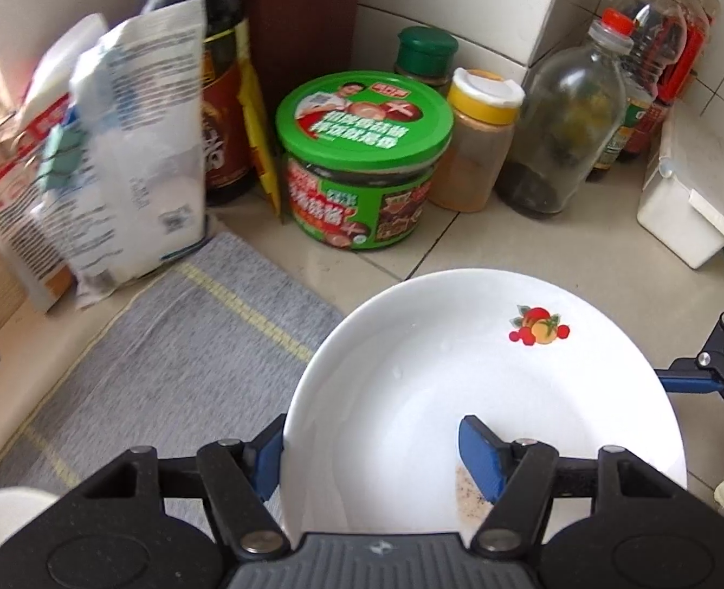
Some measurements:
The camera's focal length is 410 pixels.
Query: How far does the white plate at column 429, row 391 lie from the point of view of this shot? Answer in inches. Round it.
Result: Somewhere near 7 inches.
Query: How far does the point at column 532, row 336 lie from the point of view of this shot? Answer in inches. Round it.
Result: Somewhere near 7 inches.
Query: How far does the point at column 92, row 421 lie from the point of view of this shot? Answer in inches. Round it.
Result: Somewhere near 7 inches.
